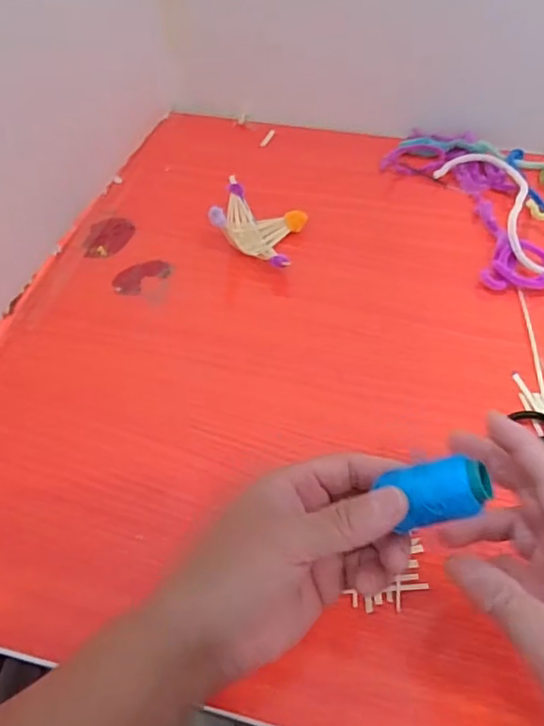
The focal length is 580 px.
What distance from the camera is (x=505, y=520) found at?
0.316 metres

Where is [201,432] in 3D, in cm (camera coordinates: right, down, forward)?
(-5.3, 5.3, 43.8)

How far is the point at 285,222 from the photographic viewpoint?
0.563 m

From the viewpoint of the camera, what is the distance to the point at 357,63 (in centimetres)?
65.0

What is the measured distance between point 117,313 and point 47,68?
10.03 inches

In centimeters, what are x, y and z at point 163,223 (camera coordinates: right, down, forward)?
(-11.0, -14.0, 58.3)

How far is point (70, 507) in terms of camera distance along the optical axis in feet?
1.329

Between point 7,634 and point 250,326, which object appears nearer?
point 7,634

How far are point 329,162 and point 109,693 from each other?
553 mm

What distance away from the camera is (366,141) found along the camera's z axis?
0.663 meters

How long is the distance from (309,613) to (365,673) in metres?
0.076

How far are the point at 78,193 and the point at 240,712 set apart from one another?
0.487 m

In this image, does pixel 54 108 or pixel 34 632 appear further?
pixel 54 108

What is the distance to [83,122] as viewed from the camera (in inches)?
23.44

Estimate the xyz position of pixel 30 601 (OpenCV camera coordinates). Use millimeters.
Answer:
(-153, 151, 366)

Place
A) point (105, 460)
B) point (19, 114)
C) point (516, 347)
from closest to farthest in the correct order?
point (105, 460), point (516, 347), point (19, 114)

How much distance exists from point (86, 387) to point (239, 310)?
145mm

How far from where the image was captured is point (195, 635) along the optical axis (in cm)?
25.8

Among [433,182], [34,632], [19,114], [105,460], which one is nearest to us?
[34,632]

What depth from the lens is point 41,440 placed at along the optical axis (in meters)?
0.440

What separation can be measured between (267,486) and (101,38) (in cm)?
53.3

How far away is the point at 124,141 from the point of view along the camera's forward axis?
2.109 ft

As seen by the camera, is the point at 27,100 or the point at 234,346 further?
the point at 27,100
